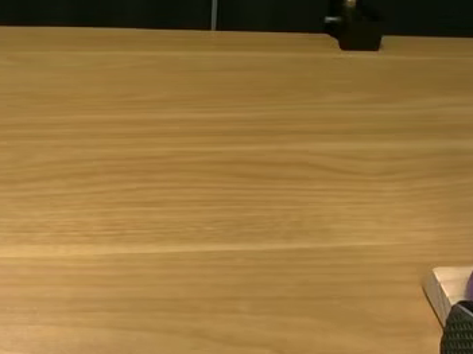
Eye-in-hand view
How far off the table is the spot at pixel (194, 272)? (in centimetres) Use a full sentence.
Relative to the table, the height of the spot at pixel (194, 272) is 0.0 cm.
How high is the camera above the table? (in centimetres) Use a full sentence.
The lens's height over the table is 22.7 cm.
